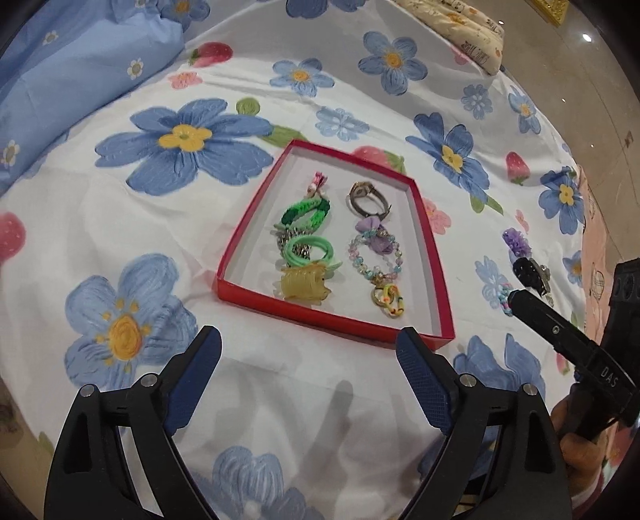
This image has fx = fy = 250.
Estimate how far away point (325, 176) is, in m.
0.349
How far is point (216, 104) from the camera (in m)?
0.374
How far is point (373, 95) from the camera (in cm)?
48.5
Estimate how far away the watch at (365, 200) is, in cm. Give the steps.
True span: about 6.2 cm
Edge pixels: (352, 186), (384, 219)
Apparent span = sqrt((384 - 352)^2 + (219 - 186)^2) = 46 px
Distance = focal length * true span / apparent span = 250 * 6.2 / 46 = 33.7 cm
